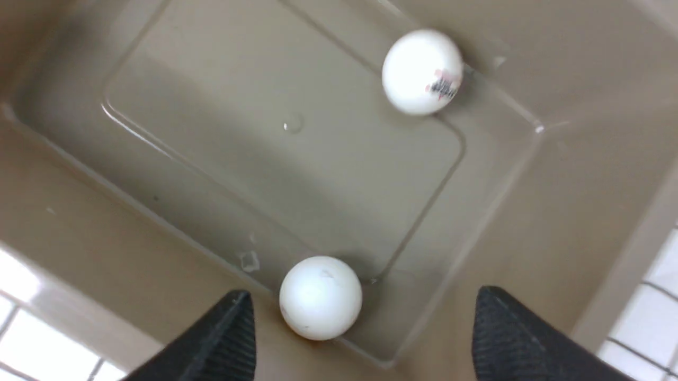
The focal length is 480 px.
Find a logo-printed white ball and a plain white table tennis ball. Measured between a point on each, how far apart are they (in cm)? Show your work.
Logo-printed white ball: at (421, 71), depth ≈ 23.1 cm
Plain white table tennis ball: at (320, 298), depth ≈ 21.8 cm
Difference across the image ≈ 11.7 cm
Depth difference = 23.1 − 21.8 = 1.3 cm
Total distance = √(difference across the image² + depth difference²) = √(11.7² + 1.3²) = 11.8 cm
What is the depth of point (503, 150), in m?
0.269
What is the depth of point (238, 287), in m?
0.233
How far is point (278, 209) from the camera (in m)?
0.249
